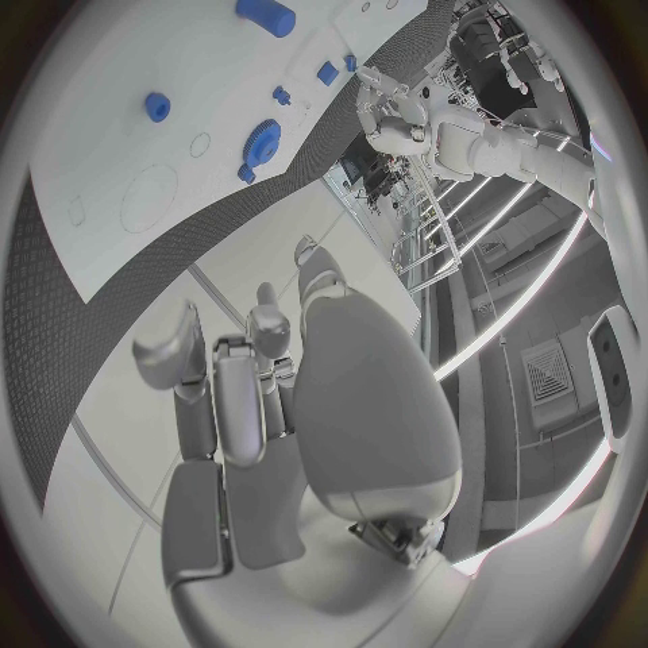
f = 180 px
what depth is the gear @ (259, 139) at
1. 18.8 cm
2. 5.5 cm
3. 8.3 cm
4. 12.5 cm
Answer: 1. 18.8 cm
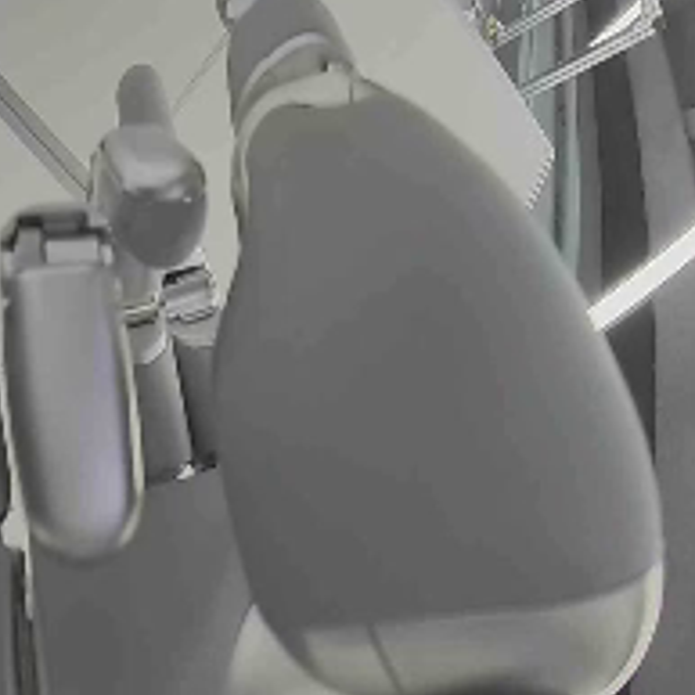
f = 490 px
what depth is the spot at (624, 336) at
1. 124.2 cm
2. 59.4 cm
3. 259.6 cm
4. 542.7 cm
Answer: 3. 259.6 cm
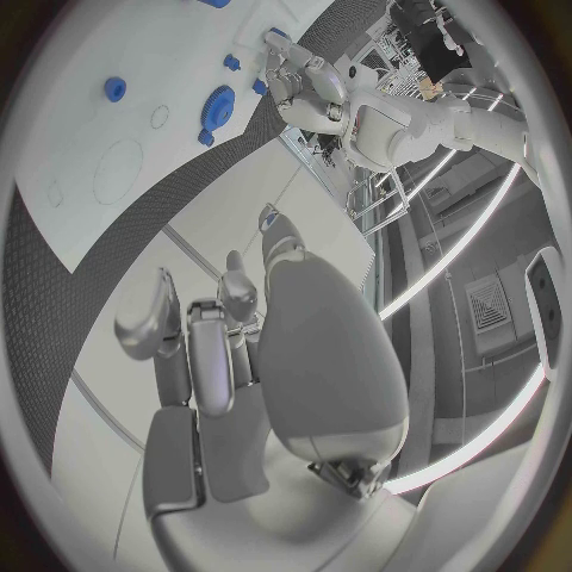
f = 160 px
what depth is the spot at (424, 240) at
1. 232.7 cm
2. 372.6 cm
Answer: 1. 232.7 cm
